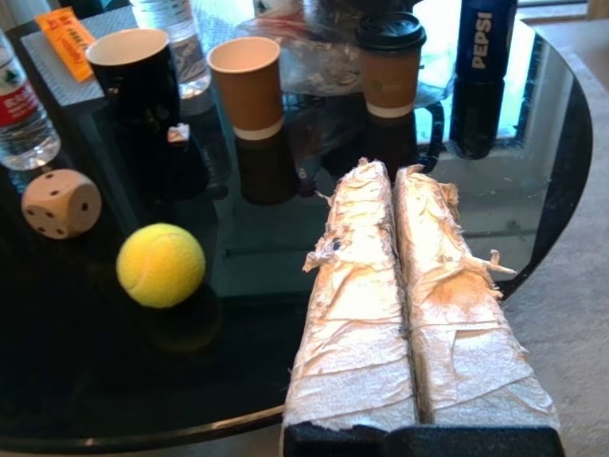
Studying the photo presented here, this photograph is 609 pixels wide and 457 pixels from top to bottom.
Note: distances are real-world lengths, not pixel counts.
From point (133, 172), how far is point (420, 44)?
34.7 centimetres

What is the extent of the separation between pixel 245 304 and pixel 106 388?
0.119m

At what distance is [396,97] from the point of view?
0.589 metres

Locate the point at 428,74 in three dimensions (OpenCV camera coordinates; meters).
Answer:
(0.166, -0.206, 0.674)

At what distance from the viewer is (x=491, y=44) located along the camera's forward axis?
0.596 metres

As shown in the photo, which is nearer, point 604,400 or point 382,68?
point 382,68

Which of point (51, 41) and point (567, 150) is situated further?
point (51, 41)

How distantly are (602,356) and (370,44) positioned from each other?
64.7 centimetres

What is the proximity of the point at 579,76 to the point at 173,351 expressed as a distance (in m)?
1.473

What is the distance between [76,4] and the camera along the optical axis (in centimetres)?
182.1

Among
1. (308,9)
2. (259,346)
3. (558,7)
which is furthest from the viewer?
(558,7)

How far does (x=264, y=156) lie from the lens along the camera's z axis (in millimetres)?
587

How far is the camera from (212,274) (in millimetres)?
468

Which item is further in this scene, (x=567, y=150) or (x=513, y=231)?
(x=567, y=150)

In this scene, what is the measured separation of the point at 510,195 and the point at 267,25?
0.346m

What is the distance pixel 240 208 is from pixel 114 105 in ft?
0.679

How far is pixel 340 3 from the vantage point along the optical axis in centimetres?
62.9

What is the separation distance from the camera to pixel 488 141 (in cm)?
56.0

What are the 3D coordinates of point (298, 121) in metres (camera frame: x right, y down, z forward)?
(-0.007, -0.130, 0.631)

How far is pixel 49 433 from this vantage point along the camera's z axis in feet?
1.234

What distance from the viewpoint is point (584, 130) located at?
55.4 centimetres

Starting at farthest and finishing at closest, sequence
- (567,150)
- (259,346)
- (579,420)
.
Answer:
(579,420)
(567,150)
(259,346)

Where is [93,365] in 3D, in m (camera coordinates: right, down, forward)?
(-0.161, 0.105, 0.413)
